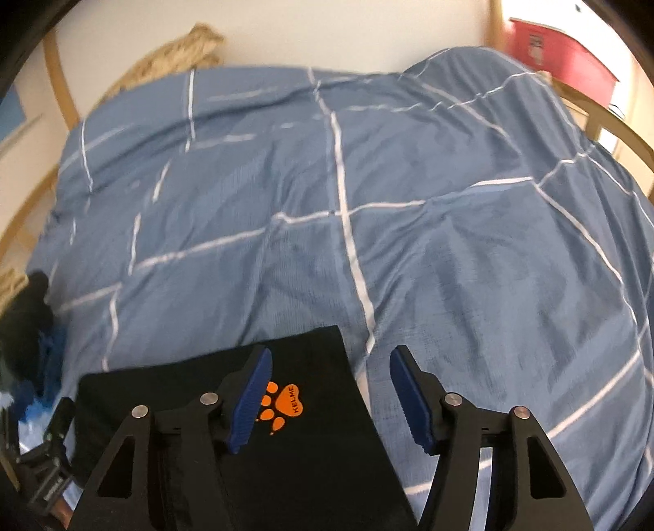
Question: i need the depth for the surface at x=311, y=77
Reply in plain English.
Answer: The distance between the camera and the surface at x=311, y=77 comes out to 55.1 cm.

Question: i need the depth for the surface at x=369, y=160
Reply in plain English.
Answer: The distance between the camera and the surface at x=369, y=160 comes out to 32.1 cm.

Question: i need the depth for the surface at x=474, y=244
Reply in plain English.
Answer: The distance between the camera and the surface at x=474, y=244 comes out to 23.0 cm.

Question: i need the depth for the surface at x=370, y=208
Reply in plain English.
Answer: The distance between the camera and the surface at x=370, y=208 comes out to 28.2 cm.

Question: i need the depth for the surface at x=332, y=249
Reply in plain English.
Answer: The distance between the camera and the surface at x=332, y=249 comes out to 25.7 cm.

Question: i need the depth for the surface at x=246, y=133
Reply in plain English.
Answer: The distance between the camera and the surface at x=246, y=133 comes out to 41.5 cm.

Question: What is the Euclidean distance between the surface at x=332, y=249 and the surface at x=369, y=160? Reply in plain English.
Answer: A string stretched from the surface at x=332, y=249 to the surface at x=369, y=160 would measure 16.0 cm.

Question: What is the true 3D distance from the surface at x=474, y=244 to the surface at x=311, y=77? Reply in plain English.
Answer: Taking depth into account, the surface at x=474, y=244 and the surface at x=311, y=77 are 66.6 cm apart.

